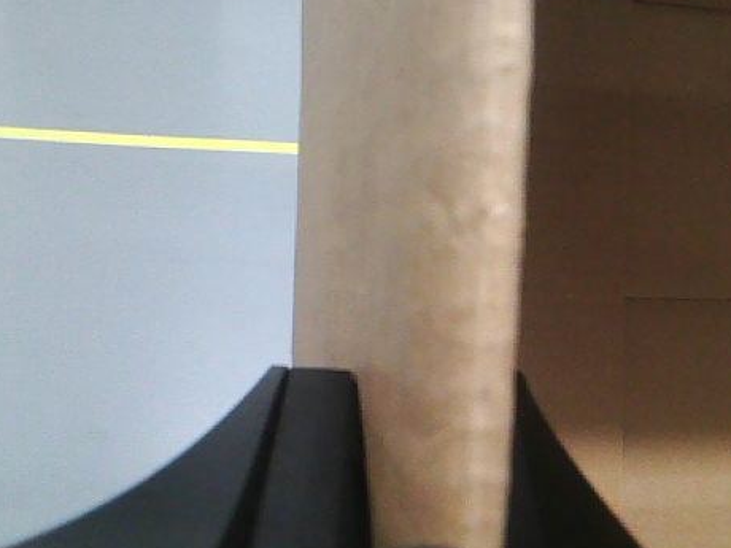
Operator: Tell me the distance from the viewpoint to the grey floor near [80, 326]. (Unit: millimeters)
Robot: About 1374 mm.
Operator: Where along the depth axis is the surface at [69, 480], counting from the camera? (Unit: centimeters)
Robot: Depth: 147 cm.
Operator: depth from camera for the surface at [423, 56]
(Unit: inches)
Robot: 3 in from the camera.
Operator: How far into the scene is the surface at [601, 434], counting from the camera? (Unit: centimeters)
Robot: Roughly 33 cm from the viewpoint.
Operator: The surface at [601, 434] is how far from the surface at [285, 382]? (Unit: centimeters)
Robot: 26 cm
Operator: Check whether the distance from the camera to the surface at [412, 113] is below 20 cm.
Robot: yes
